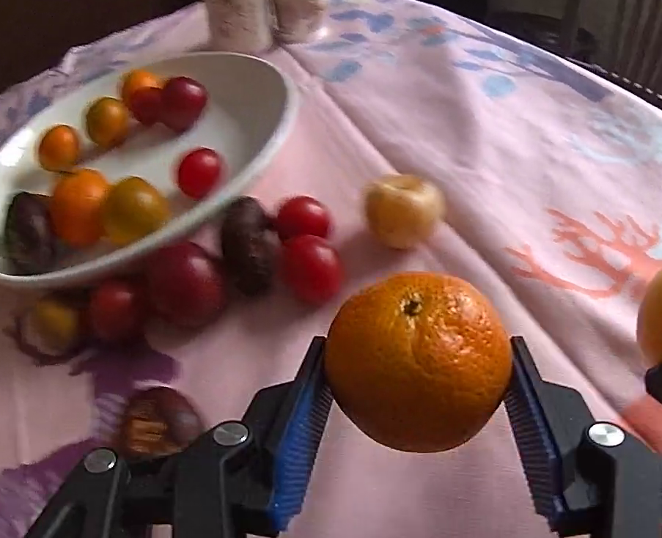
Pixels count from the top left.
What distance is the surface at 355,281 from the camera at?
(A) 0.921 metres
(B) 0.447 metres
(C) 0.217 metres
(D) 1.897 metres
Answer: C
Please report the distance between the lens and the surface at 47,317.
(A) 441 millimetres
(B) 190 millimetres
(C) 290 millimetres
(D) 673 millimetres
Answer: B
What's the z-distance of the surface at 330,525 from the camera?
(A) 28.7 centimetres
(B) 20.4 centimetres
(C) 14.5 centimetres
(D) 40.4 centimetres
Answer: C
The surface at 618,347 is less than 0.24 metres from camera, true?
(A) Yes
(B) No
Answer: A
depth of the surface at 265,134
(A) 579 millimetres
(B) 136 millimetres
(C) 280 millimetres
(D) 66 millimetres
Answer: C
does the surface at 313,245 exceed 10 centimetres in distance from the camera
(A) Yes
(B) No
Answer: A
